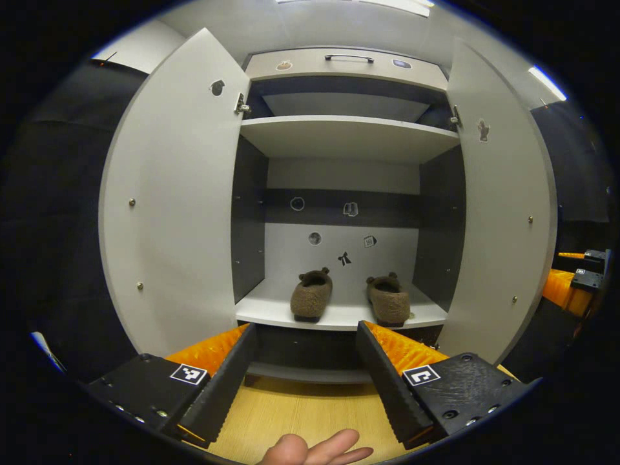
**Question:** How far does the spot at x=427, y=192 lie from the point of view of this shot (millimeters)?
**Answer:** 530

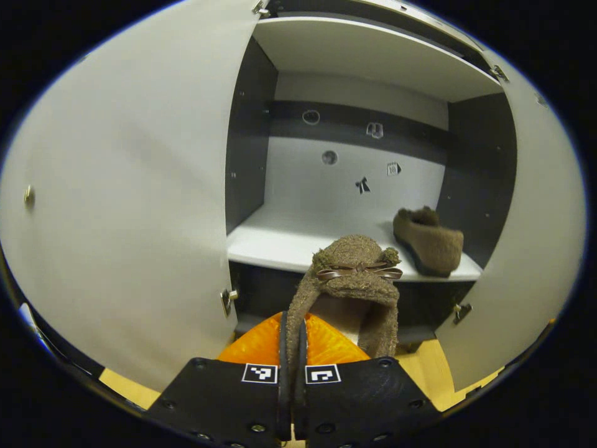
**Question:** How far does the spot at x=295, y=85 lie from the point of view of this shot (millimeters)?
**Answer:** 418

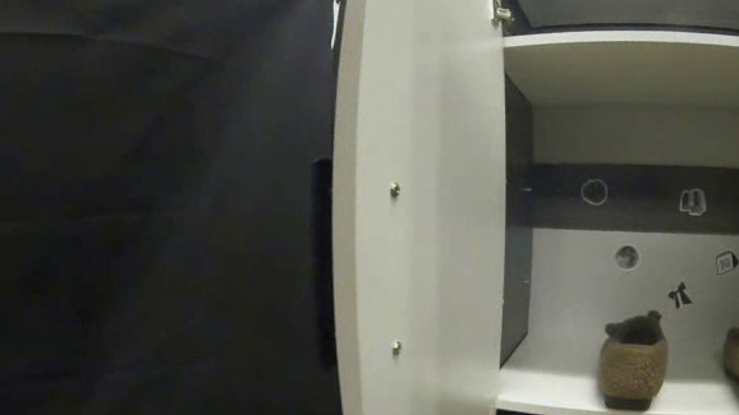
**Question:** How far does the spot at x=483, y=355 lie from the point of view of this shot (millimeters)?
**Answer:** 360

